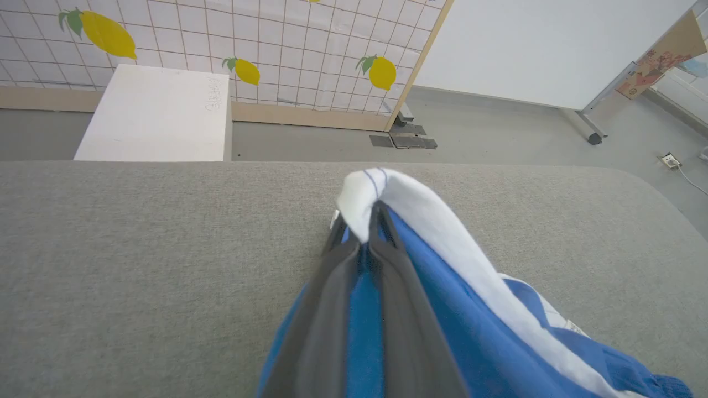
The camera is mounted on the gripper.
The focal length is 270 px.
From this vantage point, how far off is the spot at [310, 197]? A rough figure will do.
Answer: 9 inches
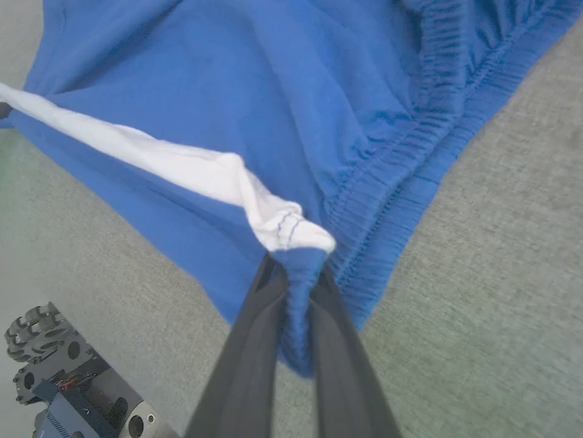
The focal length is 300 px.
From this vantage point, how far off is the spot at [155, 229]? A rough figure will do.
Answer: 6 inches
